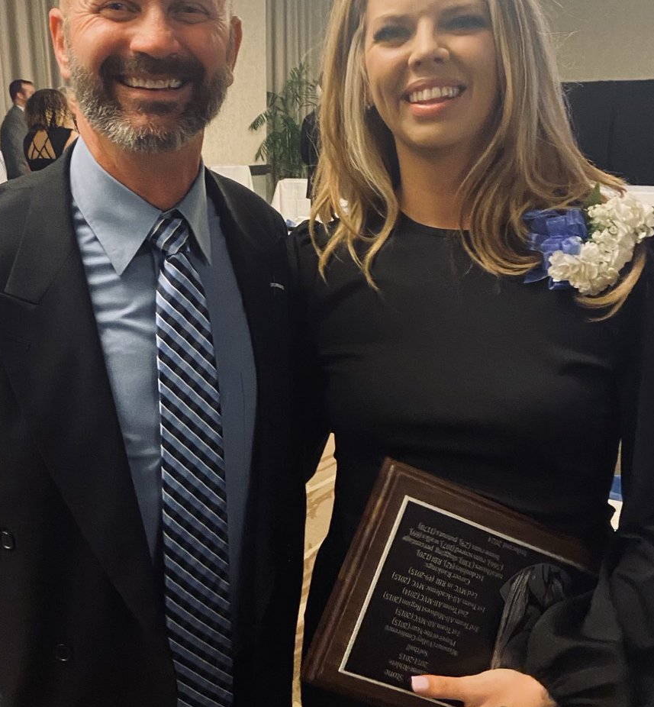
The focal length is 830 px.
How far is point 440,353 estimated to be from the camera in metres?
1.24

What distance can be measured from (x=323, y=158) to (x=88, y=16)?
18.2 inches

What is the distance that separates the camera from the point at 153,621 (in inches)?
45.4

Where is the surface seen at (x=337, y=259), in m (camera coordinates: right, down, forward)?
(0.02, -0.15, 1.36)

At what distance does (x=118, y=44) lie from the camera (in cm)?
122

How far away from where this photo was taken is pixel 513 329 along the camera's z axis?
48.0 inches

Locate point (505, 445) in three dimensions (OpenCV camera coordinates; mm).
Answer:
(256, 132, 1200)

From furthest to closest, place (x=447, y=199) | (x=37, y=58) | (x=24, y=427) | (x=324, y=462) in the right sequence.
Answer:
(x=37, y=58) > (x=324, y=462) > (x=447, y=199) > (x=24, y=427)

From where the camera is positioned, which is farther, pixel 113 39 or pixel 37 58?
pixel 37 58

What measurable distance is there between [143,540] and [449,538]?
0.42 metres

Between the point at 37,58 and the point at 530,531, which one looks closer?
the point at 530,531

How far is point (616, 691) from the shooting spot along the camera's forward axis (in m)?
1.12

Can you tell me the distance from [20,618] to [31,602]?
29 mm

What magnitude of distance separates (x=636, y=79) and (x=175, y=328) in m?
11.2

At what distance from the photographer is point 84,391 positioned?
1.12 metres

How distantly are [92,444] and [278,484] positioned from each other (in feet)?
1.08

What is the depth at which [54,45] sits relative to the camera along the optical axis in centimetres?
137

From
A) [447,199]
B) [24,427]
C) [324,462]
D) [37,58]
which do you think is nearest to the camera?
[24,427]

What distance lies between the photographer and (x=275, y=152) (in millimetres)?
9403

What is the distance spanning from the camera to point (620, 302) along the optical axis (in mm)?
1166

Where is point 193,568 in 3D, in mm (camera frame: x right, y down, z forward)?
(-196, 314, 1217)

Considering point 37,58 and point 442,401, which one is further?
point 37,58

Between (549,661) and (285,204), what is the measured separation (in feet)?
21.4
